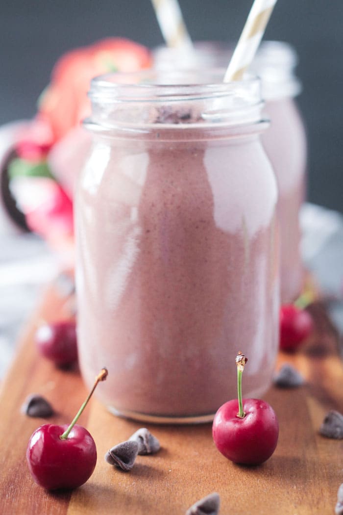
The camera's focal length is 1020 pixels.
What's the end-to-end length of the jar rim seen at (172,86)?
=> 0.064 m
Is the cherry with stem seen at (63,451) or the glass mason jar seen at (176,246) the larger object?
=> the glass mason jar
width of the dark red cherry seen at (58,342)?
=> 0.020 m
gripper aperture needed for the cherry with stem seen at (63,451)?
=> 0.024 m
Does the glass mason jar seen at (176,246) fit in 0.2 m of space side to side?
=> yes
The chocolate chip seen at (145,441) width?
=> 0.010 m
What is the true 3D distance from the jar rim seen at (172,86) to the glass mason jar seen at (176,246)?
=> 0.058 m
